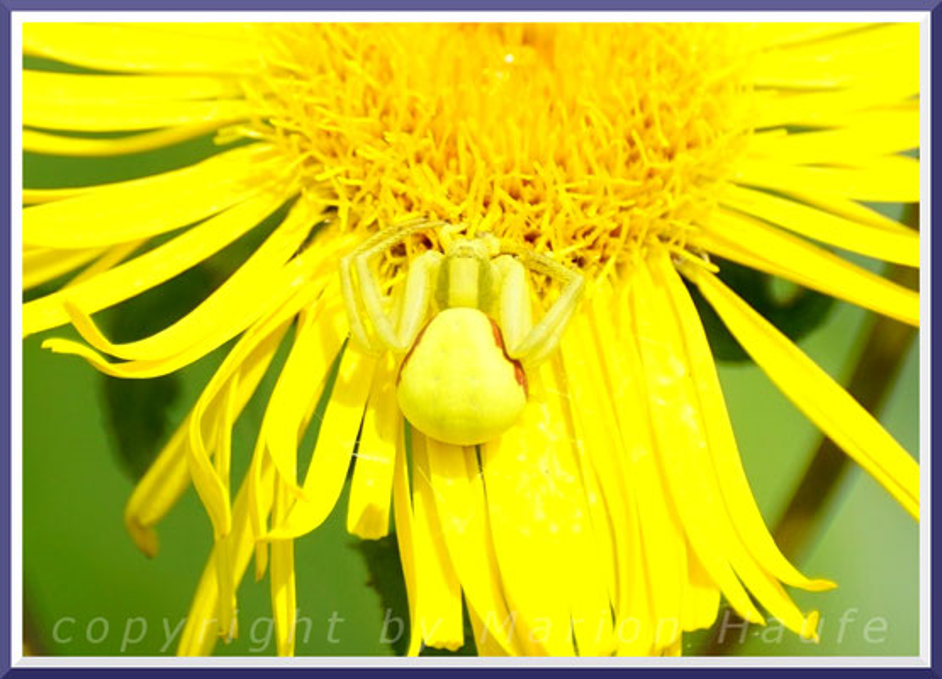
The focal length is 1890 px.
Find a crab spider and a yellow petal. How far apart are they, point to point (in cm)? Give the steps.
Crab spider: pixel (459, 328), depth: about 8.8 cm
Yellow petal: pixel (698, 460), depth: about 9.2 cm
Difference across the image: about 1.3 cm
Depth difference = 9.2 - 8.8 = 0.4 cm
Total distance = sqrt(difference across the image^2 + depth difference^2) = sqrt(1.3^2 + 0.4^2) = 1.4 cm
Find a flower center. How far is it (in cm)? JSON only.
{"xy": [510, 126], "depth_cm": 9.4}
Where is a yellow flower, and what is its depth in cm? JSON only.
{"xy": [533, 180], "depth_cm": 9.3}
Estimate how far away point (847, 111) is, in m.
0.099
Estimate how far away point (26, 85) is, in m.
0.096
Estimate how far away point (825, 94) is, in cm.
9.9
